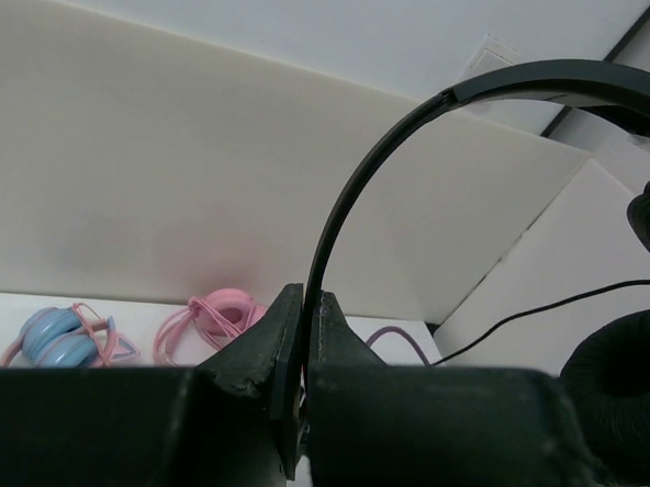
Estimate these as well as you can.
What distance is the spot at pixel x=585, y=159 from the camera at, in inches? 32.5 in
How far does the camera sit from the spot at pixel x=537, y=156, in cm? 78.2 cm
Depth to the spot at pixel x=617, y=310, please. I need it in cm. 76.0 cm
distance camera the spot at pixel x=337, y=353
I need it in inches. 3.4 in
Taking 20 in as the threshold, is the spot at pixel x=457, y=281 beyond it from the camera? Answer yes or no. yes
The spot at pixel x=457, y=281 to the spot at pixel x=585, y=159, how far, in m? 0.375 m
